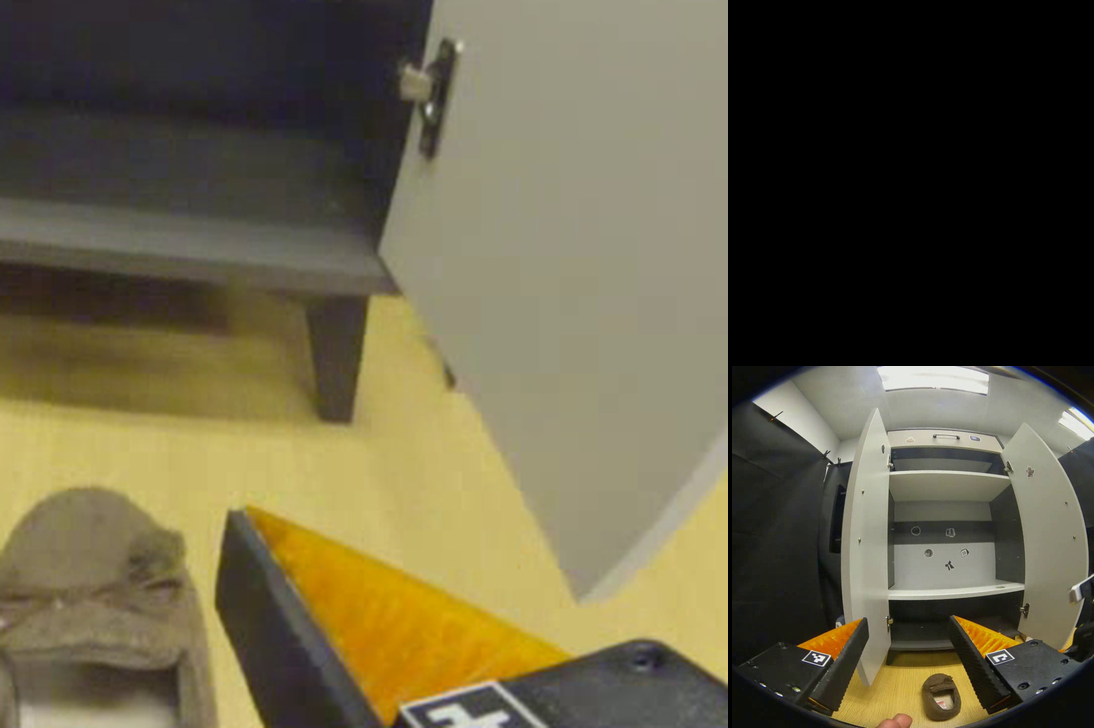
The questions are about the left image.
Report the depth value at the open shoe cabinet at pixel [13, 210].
About 354 millimetres.
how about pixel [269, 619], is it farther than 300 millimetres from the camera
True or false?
false
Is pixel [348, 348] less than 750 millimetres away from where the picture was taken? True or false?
true
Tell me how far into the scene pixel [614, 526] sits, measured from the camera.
Estimated at 226 millimetres.
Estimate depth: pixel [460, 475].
Somewhere near 456 millimetres.
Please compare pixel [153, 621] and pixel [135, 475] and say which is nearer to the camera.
Pixel [153, 621] is nearer.
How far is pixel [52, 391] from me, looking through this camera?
I'd say 420 millimetres.
